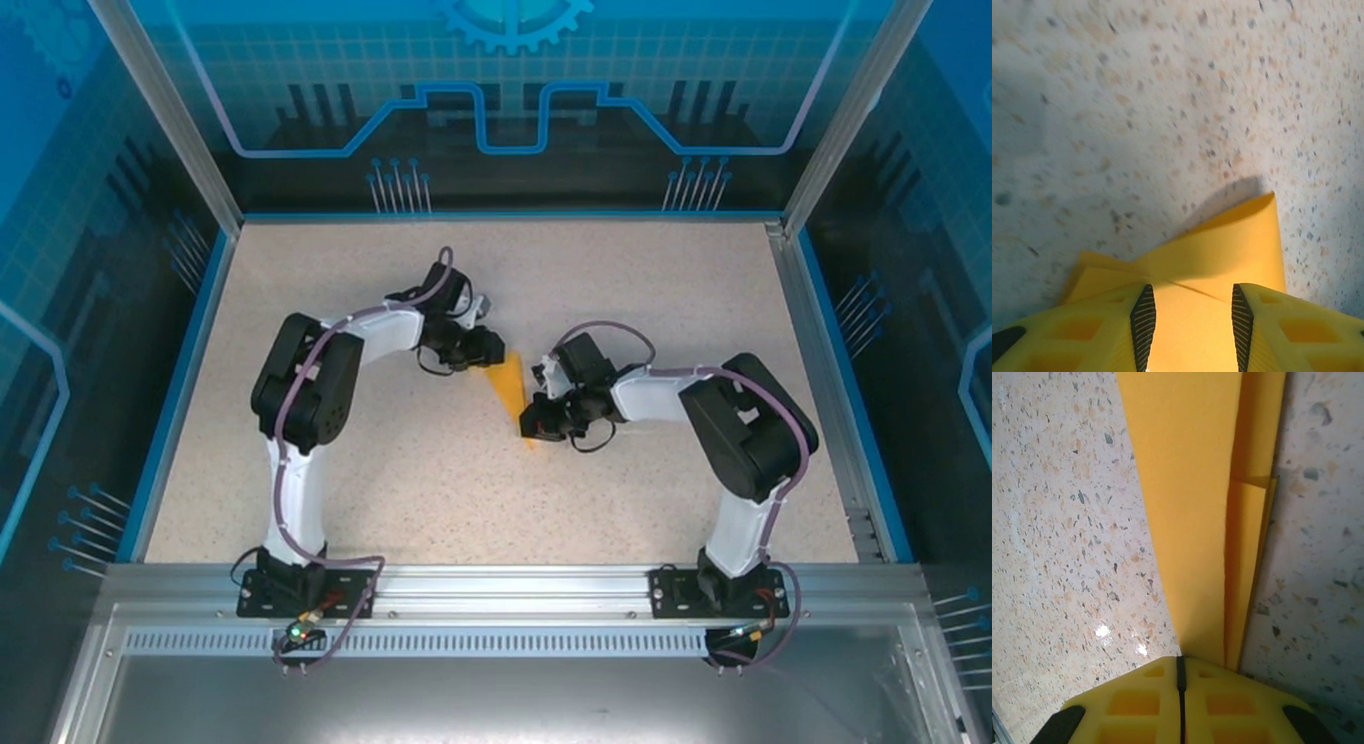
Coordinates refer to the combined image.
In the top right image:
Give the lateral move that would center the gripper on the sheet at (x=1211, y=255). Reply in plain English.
It's 7 mm right.
